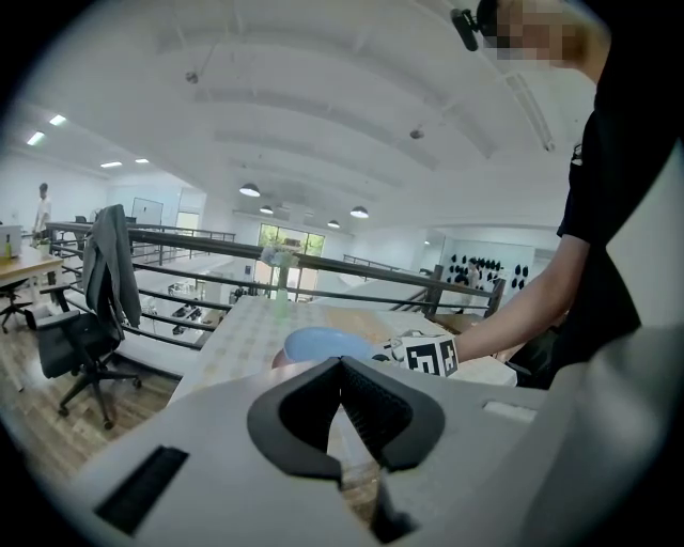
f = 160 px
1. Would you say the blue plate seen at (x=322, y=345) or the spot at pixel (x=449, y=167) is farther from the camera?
the spot at pixel (x=449, y=167)
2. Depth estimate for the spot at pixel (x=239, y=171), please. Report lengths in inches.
154.3 inches
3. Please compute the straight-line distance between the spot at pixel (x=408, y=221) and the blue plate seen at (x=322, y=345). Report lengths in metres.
4.423 metres
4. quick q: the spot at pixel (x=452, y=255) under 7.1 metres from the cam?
yes
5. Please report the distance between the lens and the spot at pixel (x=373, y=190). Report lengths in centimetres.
450.8 centimetres
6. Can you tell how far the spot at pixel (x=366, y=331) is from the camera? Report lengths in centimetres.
72.5 centimetres
